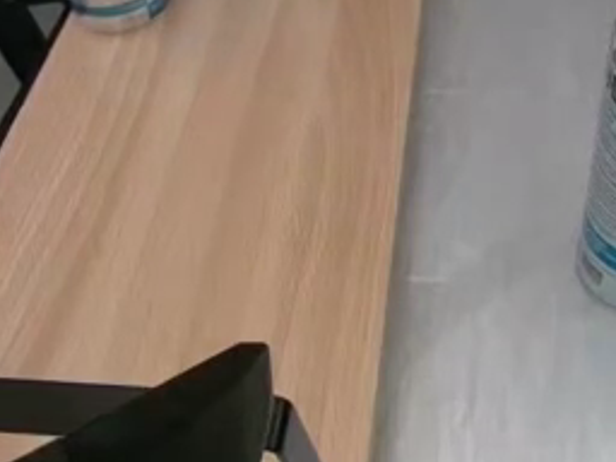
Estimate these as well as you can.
How far is the spot at (605, 150) from where the picture was taken?
[a] 0.517 meters
[b] 0.154 meters
[c] 0.282 meters
=> c
Say the depth of the spot at (147, 417).
[a] 0.083 meters
[b] 0.048 meters
=> a
In this image, which is closer: the spot at (576, 350) or the spot at (227, 111)?
[a] the spot at (227, 111)
[b] the spot at (576, 350)
=> b
The spot at (333, 342) vs the spot at (172, 215): is the first one farther from the camera?
[a] No
[b] Yes
=> a
